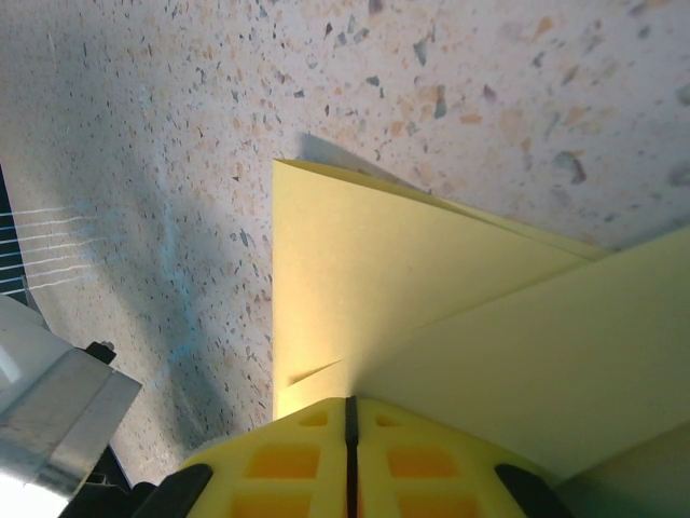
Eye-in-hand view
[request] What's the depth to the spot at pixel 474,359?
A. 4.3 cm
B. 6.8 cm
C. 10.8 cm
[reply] B. 6.8 cm
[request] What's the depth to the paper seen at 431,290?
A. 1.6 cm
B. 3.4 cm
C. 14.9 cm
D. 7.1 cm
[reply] D. 7.1 cm
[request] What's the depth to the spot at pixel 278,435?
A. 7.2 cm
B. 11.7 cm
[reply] A. 7.2 cm
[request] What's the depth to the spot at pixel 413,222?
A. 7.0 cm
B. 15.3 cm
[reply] A. 7.0 cm
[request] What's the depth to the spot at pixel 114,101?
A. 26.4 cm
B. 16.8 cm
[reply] B. 16.8 cm
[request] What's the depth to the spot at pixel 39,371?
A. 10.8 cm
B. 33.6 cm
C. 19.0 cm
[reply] A. 10.8 cm
